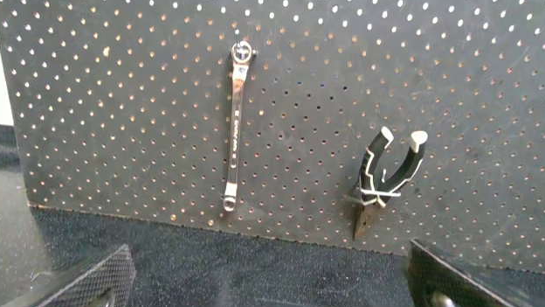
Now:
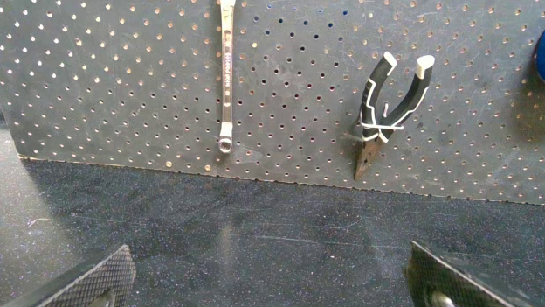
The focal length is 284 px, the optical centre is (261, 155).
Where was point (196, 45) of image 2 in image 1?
[207, 110]
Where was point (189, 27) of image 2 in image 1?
[203, 95]
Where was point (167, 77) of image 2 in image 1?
[178, 137]
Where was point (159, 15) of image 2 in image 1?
[176, 83]
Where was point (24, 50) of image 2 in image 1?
[50, 108]
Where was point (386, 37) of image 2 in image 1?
[382, 110]
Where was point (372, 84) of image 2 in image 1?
[371, 155]
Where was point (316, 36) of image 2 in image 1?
[318, 107]
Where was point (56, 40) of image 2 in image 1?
[80, 101]
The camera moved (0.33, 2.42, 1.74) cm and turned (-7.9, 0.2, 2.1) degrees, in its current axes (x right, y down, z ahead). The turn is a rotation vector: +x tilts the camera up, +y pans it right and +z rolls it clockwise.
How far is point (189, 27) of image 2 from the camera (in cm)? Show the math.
Match in image 1: (203, 95)
Lens distortion: small
Without the rotation = (203, 95) rotated by (7.9, -0.2, -2.1) degrees = (197, 55)
Shift in y = 55 - 27 = 28 px
Pixels from centre = 55 - 155 = -100 px
Depth = (focal length * move down - pixels from centre * move ahead) / shift = (284 * 2.42 - (-100) * 1.74) / 28 = (687.28 - (-174)) / 28 = 861.28 / 28 = 30.8 cm
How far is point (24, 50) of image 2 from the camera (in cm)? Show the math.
Match in image 1: (50, 108)
Lens distortion: small
Without the rotation = (50, 108) rotated by (7.9, -0.2, -2.1) degrees = (39, 75)
Shift in y = 75 - 50 = 25 px
Pixels from centre = 75 - 155 = -80 px
Depth = (focal length * move down - pixels from centre * move ahead) / shift = (284 * 2.42 - (-80) * 1.74) / 25 = (687.28 - (-139.2)) / 25 = 826.48 / 25 = 33.1 cm
